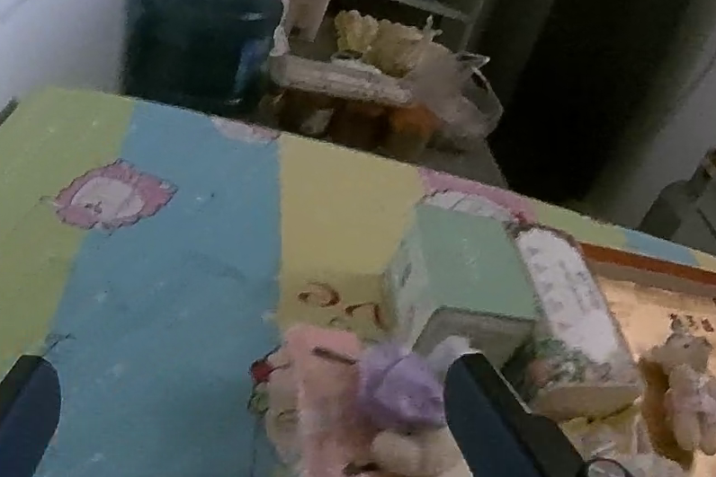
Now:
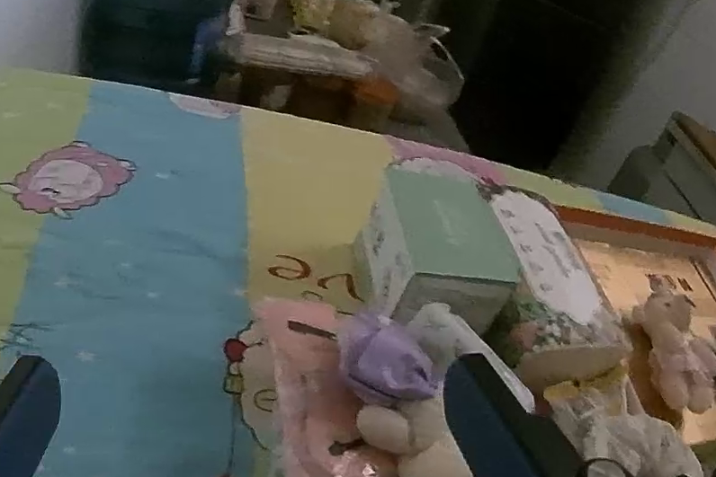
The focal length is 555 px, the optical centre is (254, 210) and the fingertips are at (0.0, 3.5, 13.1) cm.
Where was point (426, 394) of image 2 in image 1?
[440, 423]
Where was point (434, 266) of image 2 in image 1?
[458, 300]
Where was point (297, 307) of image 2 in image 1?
[323, 334]
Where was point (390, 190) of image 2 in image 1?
[419, 225]
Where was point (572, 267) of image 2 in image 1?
[592, 306]
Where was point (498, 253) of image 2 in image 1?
[520, 290]
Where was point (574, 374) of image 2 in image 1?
[588, 411]
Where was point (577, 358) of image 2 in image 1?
[591, 396]
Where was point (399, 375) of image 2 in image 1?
[415, 404]
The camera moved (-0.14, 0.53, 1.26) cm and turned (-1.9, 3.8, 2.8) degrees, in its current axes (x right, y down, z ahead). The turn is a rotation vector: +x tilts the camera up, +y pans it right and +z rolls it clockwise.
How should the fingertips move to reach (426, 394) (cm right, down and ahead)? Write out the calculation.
Same point in image 1: (440, 423)
Lens distortion: too large to triangulate
Estimated depth ≈ 20.8 cm
Right of the camera ≈ 7.0 cm
Down from the camera ≈ 7.4 cm
From the fingertips = (right, down, depth) - fingertips = (7.0, 7.4, 20.8) - (0.0, 3.5, 13.1) = (7.0, 3.9, 7.7) cm
Is that point where the fingertips would close? no
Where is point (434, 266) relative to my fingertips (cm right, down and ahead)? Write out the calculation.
Same point in image 1: (458, 300)
Lens distortion: too large to triangulate
Estimated depth ≈ 26.4 cm
Right of the camera ≈ 8.9 cm
Down from the camera ≈ 2.7 cm
From the fingertips = (right, down, depth) - fingertips = (8.9, 2.7, 26.4) - (0.0, 3.5, 13.1) = (8.9, -0.8, 13.3) cm
Is that point where the fingertips would close? no
